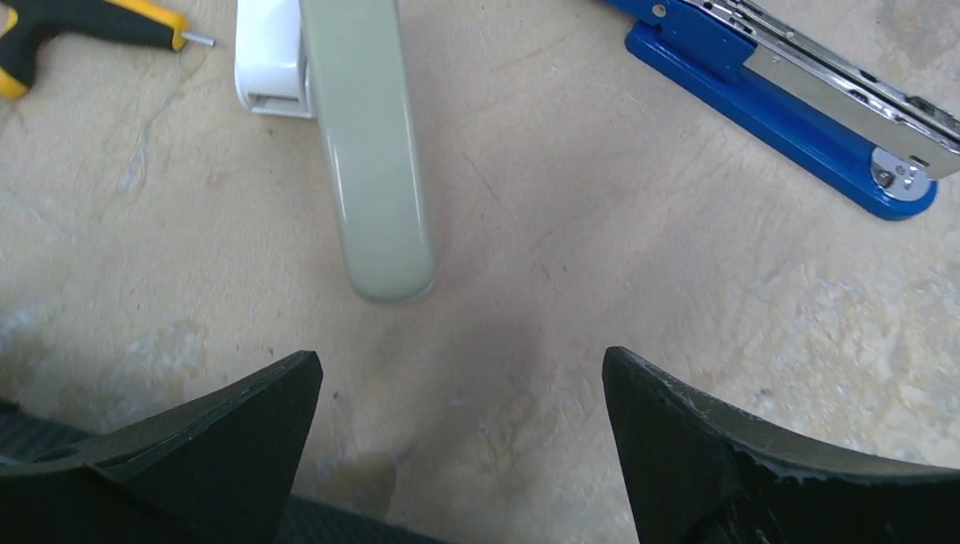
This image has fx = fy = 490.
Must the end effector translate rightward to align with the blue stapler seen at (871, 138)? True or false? True.
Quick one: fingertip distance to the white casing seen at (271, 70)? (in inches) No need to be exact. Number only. 5
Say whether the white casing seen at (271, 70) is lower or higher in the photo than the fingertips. Higher.
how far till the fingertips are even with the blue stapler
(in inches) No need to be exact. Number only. 4
